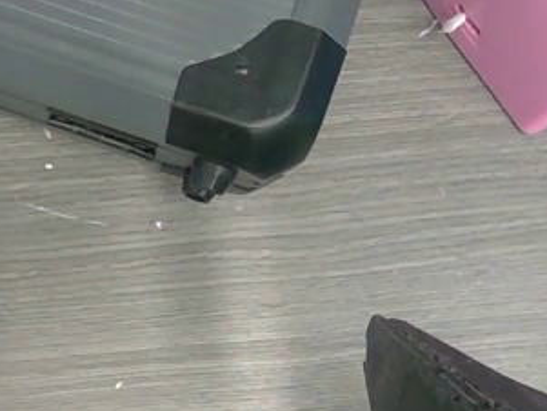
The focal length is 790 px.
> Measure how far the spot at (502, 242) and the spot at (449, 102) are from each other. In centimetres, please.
~6.8 cm
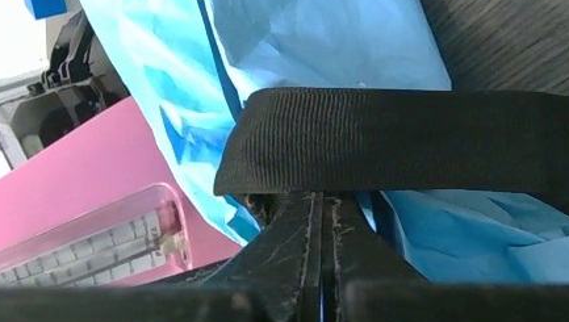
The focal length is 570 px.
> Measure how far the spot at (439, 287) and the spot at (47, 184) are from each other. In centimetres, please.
~29.1 cm
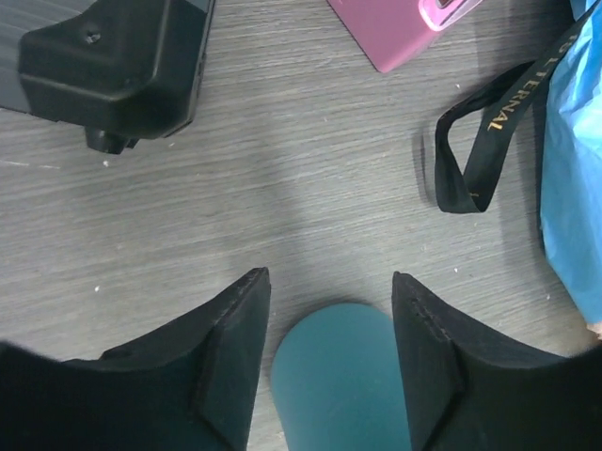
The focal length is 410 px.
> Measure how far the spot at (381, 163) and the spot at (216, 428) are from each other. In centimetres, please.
~21.5 cm
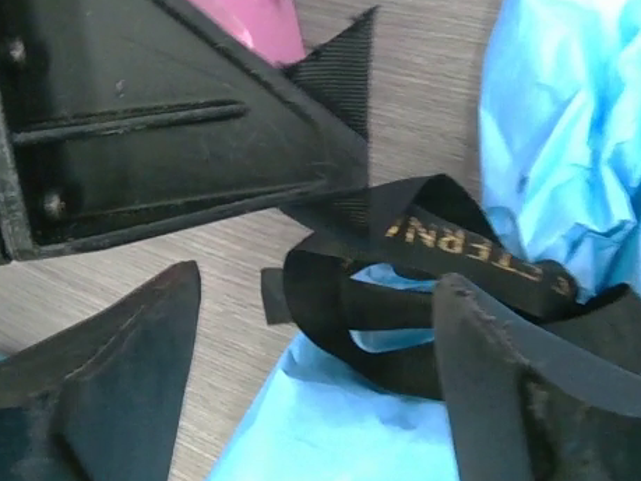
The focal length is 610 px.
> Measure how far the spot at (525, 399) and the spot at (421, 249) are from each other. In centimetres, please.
~10.4 cm
